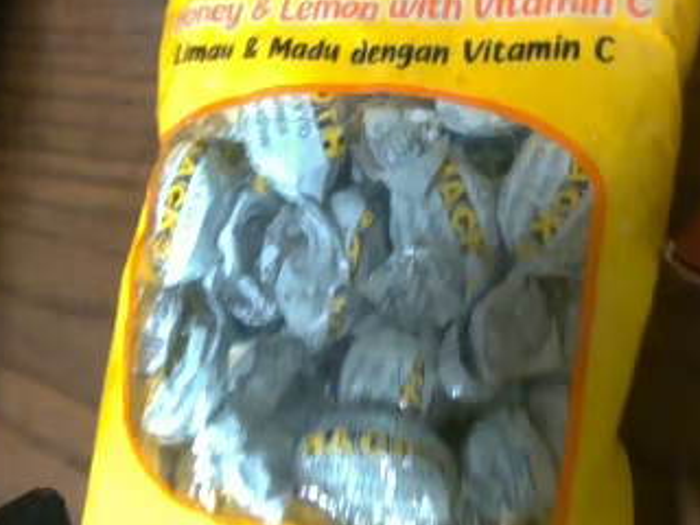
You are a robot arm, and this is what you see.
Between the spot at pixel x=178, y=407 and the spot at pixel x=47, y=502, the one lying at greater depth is the spot at pixel x=178, y=407.
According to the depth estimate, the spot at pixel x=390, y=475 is 10 cm from the camera.
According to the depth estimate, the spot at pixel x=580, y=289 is 10 cm from the camera.
